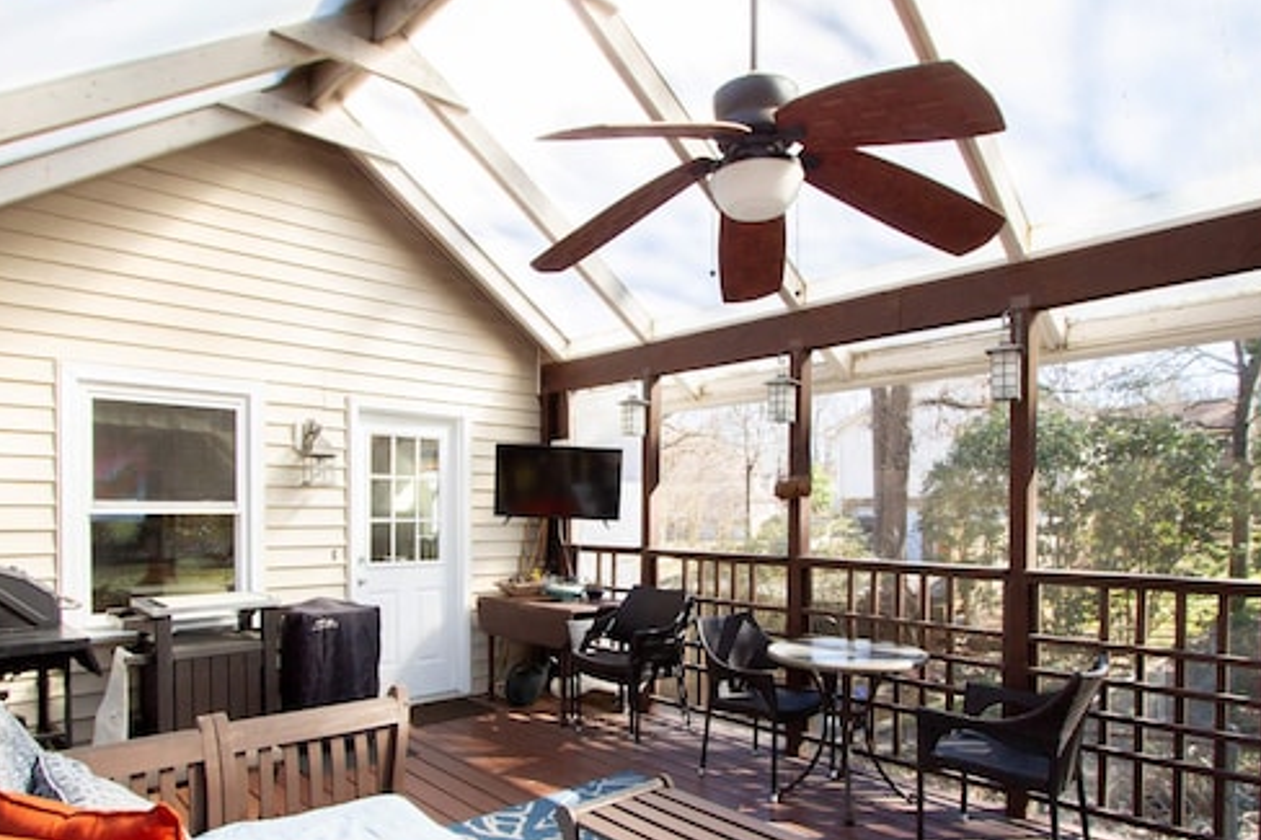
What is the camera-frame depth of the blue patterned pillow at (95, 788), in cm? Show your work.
Opposite edges: (35, 766), (153, 804)
True size across the line of sight ~ 27.3 cm
Apparent size = sqrt((153 - 35)**2 + (804 - 766)**2) = 124 px
Focal length ~ 800 px
Depth = focal length * true size / apparent size = 800 * 27.3 / 124 = 176.1 cm
